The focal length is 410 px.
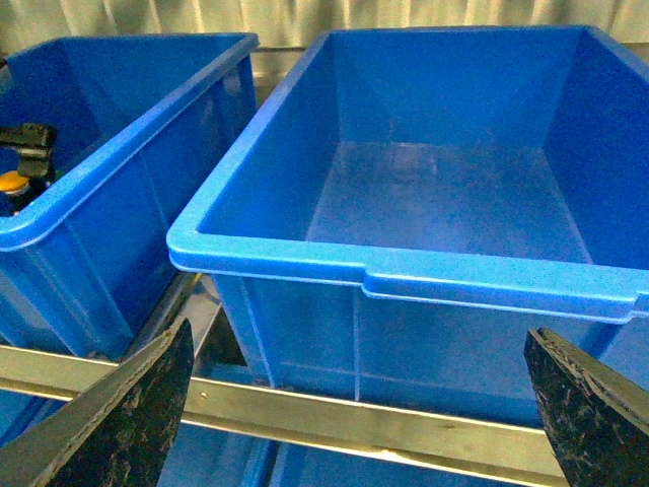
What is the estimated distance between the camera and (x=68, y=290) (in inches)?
11.66

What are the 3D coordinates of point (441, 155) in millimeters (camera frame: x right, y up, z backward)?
(184, 146, -633)

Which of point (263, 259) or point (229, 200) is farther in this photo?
point (229, 200)

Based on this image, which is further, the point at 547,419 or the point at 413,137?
the point at 413,137

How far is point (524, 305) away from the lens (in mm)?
179

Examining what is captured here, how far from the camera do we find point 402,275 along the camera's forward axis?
0.18 m

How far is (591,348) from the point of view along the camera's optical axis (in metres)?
0.21

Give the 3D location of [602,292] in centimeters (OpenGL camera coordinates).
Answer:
(11.9, -1.9, -17.0)

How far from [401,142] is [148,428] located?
64.6 cm

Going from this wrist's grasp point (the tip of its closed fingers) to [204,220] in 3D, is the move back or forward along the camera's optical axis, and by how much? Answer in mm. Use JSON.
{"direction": "forward", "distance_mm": 138}

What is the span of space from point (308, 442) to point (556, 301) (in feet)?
0.79

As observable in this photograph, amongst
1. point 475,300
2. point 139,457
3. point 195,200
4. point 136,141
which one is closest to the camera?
point 139,457

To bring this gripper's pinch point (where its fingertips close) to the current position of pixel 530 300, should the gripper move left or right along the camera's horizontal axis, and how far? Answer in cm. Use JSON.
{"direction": "right", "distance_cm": 8.3}

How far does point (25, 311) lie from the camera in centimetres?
32.8

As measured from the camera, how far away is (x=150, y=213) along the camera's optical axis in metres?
0.39

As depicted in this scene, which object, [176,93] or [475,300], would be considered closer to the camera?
[475,300]

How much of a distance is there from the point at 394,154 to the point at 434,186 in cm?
10.6

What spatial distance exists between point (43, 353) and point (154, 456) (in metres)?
0.34

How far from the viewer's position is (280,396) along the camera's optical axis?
0.31m

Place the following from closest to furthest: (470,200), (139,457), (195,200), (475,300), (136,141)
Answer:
(139,457)
(475,300)
(195,200)
(136,141)
(470,200)

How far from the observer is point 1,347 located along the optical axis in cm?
35.6

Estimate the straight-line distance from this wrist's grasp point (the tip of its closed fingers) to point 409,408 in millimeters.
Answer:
232

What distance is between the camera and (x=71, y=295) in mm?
300

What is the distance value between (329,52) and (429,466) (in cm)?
53.8

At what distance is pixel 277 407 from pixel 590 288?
9.36 inches

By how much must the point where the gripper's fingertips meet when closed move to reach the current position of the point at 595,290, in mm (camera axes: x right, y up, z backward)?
(108, 5, -70)

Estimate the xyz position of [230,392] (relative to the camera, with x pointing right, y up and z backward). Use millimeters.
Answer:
(-74, -114, -319)
